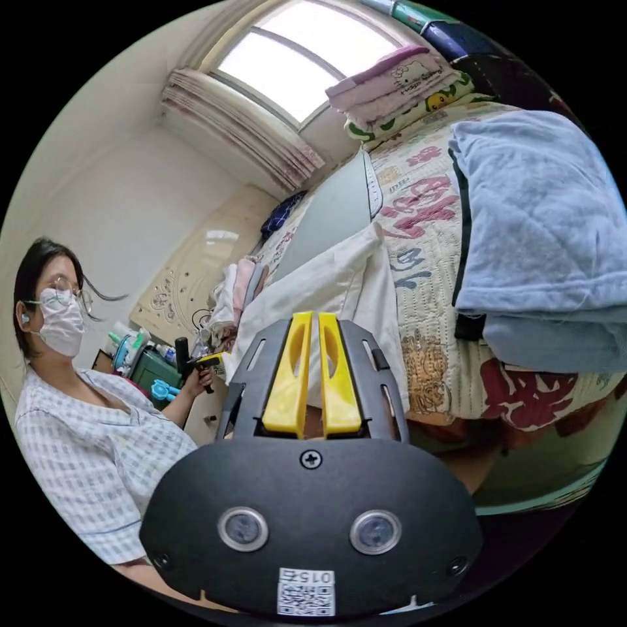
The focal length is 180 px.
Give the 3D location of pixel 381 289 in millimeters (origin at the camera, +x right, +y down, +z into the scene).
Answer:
(131, -53, 328)

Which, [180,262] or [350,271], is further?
[180,262]

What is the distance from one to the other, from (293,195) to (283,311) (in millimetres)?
2373

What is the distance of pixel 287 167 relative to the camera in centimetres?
191.1

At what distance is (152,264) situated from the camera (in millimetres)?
1438

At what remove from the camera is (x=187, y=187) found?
5.772ft

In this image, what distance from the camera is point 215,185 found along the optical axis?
6.558 feet

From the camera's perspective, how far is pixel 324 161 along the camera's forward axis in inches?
68.37

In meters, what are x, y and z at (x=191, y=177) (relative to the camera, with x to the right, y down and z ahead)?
(-1.662, -1.949, 1.802)

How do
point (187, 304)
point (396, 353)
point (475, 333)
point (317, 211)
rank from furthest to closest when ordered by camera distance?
1. point (187, 304)
2. point (317, 211)
3. point (396, 353)
4. point (475, 333)

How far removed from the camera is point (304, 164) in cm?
180.8

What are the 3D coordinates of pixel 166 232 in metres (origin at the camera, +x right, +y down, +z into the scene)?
(-1.622, -0.953, 1.559)

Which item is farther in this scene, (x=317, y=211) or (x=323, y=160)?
(x=323, y=160)

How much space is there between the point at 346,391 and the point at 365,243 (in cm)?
38.4

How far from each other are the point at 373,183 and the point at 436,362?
0.79m

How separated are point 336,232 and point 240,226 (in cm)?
195.6

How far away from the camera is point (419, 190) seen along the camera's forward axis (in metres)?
0.41

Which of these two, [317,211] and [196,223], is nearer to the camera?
[317,211]

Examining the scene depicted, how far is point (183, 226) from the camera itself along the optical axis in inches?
66.54

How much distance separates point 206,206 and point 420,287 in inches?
102.86

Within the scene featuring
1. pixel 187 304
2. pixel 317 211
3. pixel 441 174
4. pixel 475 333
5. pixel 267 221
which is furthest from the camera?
pixel 267 221

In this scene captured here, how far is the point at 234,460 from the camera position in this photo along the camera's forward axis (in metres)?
0.04

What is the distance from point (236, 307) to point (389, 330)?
0.80m
